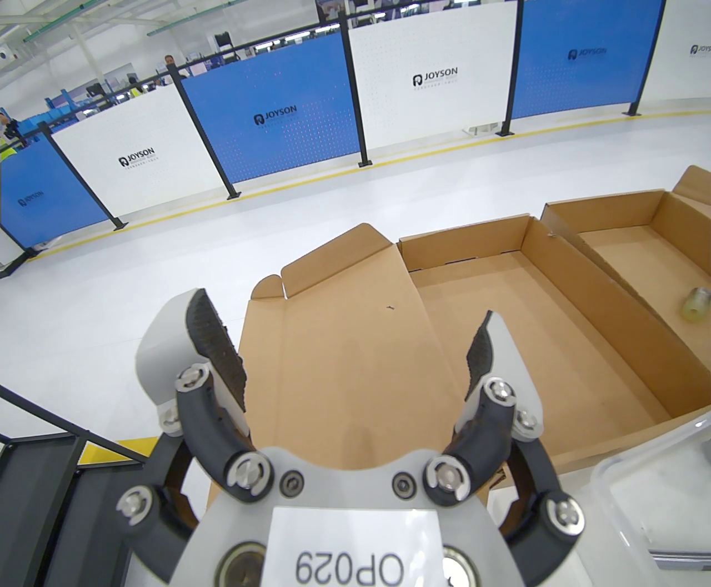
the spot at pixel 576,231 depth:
43 cm
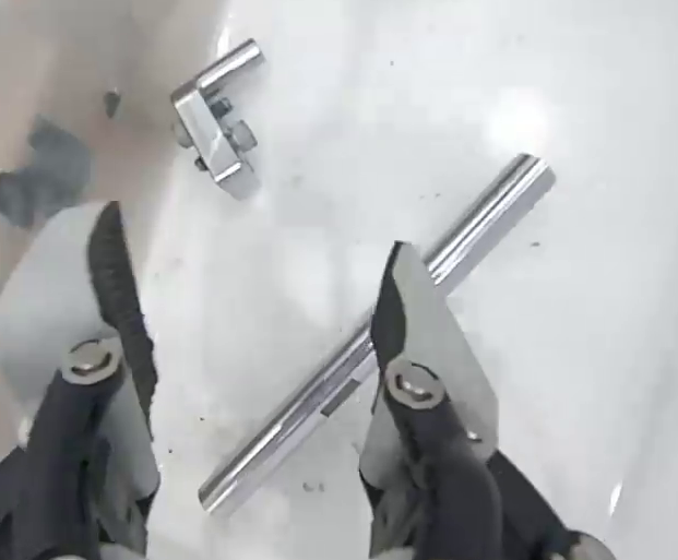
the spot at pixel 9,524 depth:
7 cm
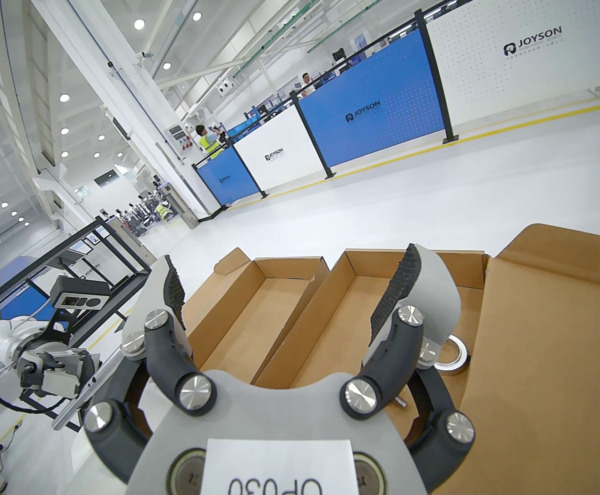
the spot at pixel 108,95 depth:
335 cm
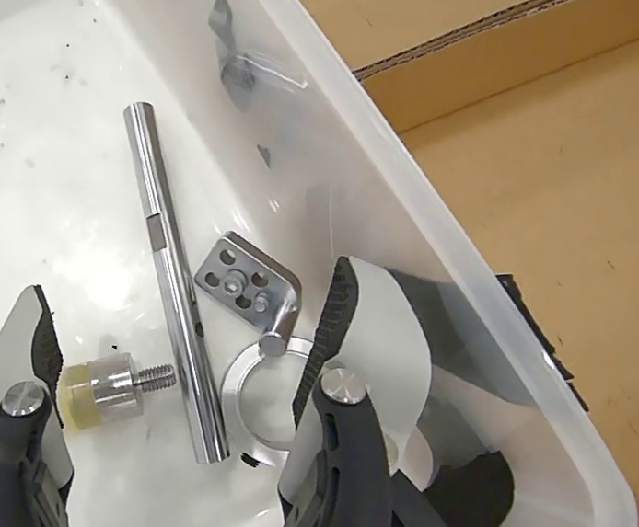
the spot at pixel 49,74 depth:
19 cm
